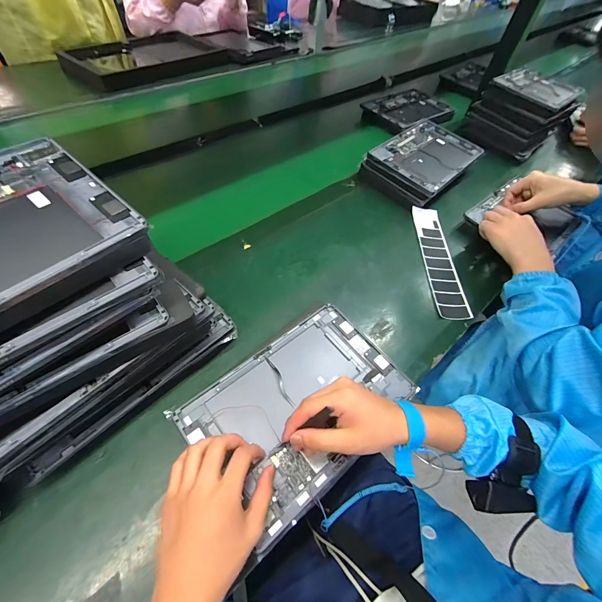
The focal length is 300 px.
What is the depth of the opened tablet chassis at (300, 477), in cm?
36.9
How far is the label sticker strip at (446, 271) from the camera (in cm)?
57.3
